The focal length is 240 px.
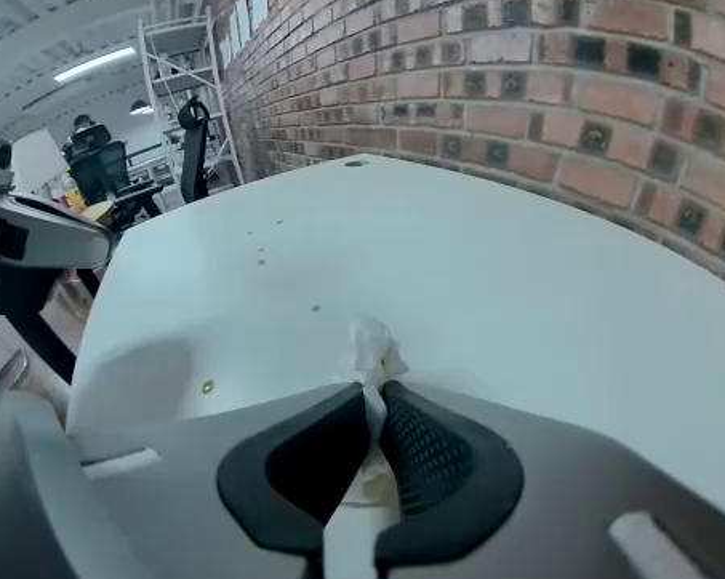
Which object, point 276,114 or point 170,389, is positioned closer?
point 170,389

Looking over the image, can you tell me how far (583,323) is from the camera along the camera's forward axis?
13.7 centimetres

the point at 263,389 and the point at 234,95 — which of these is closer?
the point at 263,389

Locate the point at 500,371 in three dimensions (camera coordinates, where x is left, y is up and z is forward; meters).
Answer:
(-0.079, -0.049, 0.125)

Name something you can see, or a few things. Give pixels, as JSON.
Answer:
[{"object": "tissue", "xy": [368, 346]}]

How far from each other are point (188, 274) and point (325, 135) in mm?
717

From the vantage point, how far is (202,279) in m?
0.218

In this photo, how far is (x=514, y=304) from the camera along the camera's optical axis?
16.1 cm

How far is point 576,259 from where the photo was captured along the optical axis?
19.1 centimetres

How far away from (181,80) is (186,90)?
0.267 metres

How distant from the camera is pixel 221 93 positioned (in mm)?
1596

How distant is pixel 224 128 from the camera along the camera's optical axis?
1.767 m

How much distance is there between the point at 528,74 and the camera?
231mm

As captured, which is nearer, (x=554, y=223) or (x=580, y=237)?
(x=580, y=237)

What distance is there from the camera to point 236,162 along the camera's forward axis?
198.7 centimetres

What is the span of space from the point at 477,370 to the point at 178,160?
2.804 m

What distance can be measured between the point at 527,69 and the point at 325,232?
391 mm

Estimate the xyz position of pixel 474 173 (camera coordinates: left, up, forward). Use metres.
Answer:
(-0.215, 0.220, 0.401)
